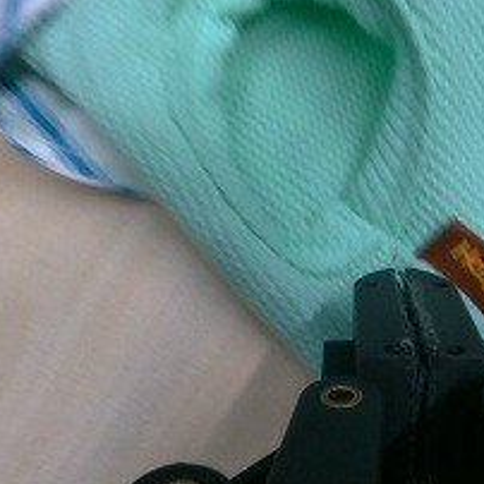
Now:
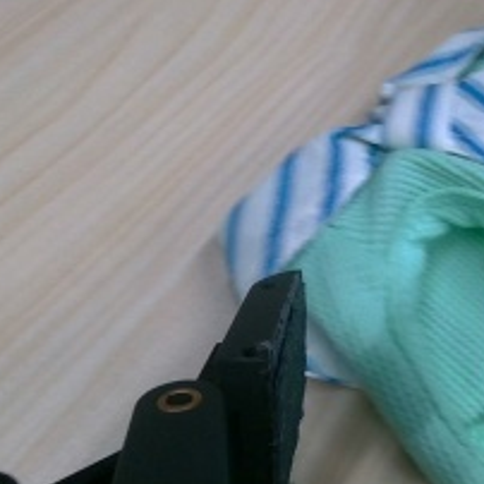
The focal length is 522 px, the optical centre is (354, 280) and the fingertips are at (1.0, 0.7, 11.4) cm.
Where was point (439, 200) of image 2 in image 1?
out of view
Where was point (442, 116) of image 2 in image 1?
out of view
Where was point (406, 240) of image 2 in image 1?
[205, 13]
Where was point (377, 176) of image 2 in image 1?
out of view
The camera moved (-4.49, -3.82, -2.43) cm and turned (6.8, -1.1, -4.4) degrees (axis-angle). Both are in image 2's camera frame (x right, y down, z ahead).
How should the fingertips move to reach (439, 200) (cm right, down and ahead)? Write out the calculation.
Same point in image 1: out of view, so can't triangulate
Depth by eye ~ 14.7 cm
Right of the camera = (x - centre x) * depth / focal length = (439 - 354) * 14.7 / 522 = 2.4 cm
Down from the camera = (y - centre y) * depth / focal length = (200 - 280) * 14.7 / 522 = -2.3 cm
Offset = (right, down, depth) - fingertips = (2.4, -2.3, 14.7) - (1.0, 0.7, 11.4) = (1.4, -3.0, 3.3) cm
Would closing now pinch that exact spot? no
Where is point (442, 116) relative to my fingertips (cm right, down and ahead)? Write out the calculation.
Same point in image 1: out of view, so can't triangulate
Depth by eye ~ 15.2 cm
Right of the camera = (x - centre x) * depth / focal length = (442 - 354) * 15.2 / 522 = 2.6 cm
Down from the camera = (y - centre y) * depth / focal length = (116 - 280) * 15.2 / 522 = -4.8 cm
Offset = (right, down, depth) - fingertips = (2.6, -4.8, 15.2) - (1.0, 0.7, 11.4) = (1.6, -5.5, 3.8) cm
Would closing now pinch that exact spot? no
